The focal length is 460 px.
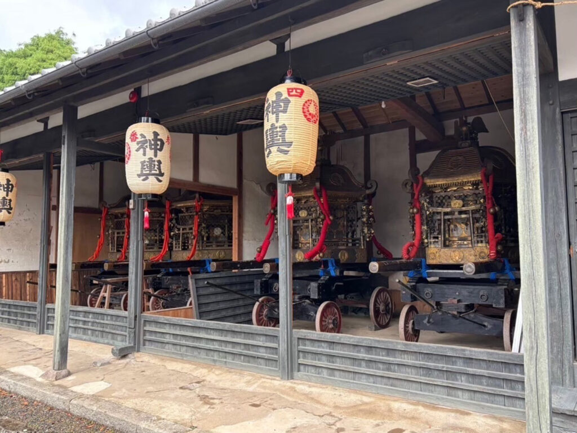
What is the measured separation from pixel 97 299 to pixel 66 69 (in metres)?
6.12

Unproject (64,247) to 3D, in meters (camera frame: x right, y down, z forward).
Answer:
(-2.78, 0.39, 5.77)

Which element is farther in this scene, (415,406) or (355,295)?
(355,295)

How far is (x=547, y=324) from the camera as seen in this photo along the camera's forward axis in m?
2.81

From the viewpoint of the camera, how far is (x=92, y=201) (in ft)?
37.3

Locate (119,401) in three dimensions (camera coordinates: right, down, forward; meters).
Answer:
(-1.68, 1.84, 4.63)

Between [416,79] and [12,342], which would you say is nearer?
[416,79]

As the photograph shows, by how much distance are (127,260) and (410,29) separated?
833 cm

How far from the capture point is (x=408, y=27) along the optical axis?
4047mm

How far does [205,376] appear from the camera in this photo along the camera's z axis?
5422 mm

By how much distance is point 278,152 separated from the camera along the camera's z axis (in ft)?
13.1

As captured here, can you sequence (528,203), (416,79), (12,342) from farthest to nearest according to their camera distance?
(12,342), (416,79), (528,203)

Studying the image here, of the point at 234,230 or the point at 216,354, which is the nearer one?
the point at 216,354

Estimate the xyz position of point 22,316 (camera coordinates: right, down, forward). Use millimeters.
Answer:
(-4975, 1873, 8703)

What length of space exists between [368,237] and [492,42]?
4817 millimetres

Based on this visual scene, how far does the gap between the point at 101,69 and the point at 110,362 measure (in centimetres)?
372

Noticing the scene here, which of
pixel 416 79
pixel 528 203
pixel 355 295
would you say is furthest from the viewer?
pixel 355 295

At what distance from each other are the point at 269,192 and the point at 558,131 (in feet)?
17.8

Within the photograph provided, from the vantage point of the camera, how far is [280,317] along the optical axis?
514 centimetres

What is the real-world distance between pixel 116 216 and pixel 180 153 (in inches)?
166

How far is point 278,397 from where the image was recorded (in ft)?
14.9

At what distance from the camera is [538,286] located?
283 cm

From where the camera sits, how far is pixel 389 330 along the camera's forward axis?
7.62 metres
